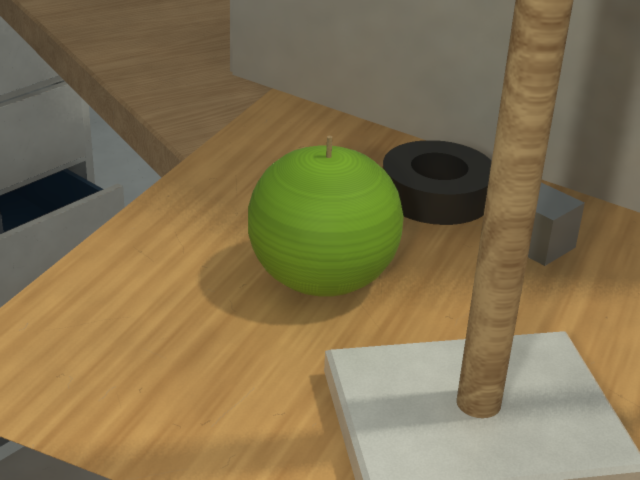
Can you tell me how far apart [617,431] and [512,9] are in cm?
26.4

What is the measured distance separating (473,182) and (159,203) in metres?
0.17

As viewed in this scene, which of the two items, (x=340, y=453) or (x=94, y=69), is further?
(x=94, y=69)

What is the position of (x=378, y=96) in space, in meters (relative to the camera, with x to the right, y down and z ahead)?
(0.037, -0.090, 0.660)

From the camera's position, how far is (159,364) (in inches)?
18.05

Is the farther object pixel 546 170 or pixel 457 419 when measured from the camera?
pixel 546 170

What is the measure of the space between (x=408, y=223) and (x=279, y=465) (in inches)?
7.70

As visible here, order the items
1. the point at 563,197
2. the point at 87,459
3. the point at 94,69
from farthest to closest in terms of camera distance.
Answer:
the point at 94,69 → the point at 563,197 → the point at 87,459

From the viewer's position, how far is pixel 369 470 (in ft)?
1.28

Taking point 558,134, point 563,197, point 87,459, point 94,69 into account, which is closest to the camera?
point 87,459

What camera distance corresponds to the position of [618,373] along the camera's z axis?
46.7cm

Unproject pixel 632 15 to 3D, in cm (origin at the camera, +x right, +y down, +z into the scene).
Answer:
(16.1, -11.6, 54.4)

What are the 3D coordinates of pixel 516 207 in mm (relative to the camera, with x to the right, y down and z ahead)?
(68, -11, 364)

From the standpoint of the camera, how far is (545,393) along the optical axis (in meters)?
0.43

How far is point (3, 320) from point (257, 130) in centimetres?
22.9

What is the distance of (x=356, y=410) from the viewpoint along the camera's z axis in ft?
1.37

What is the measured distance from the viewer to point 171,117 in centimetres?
66.5

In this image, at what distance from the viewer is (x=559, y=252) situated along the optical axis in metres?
0.54

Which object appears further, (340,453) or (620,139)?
(620,139)

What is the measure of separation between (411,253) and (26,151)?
3.580 ft

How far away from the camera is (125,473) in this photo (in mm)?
403

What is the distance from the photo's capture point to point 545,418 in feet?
1.37

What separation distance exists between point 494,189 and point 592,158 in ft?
0.81
